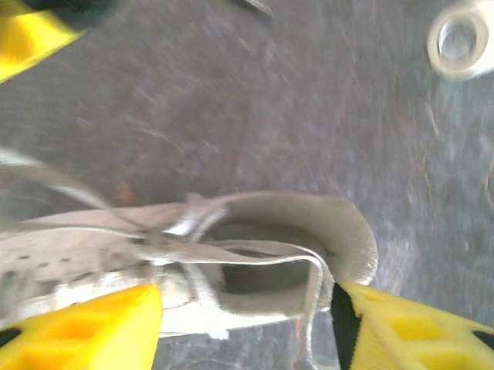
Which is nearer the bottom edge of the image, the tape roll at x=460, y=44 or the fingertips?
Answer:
the fingertips
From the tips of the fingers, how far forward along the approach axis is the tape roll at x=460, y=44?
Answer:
27.7cm
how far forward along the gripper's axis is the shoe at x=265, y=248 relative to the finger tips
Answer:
4.9cm
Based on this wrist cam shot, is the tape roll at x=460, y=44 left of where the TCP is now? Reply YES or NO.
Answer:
NO
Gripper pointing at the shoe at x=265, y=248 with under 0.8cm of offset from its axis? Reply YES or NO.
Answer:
NO
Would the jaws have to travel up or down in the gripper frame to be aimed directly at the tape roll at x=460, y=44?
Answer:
up
